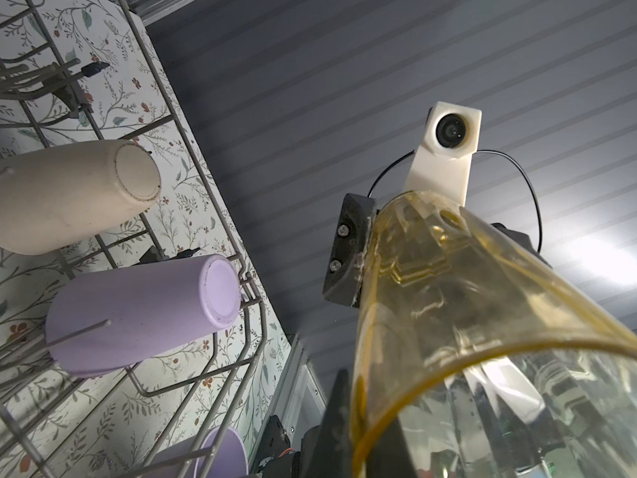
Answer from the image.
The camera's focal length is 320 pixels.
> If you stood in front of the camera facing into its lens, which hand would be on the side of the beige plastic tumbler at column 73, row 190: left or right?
right
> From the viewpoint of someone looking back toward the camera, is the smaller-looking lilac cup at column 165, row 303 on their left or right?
right
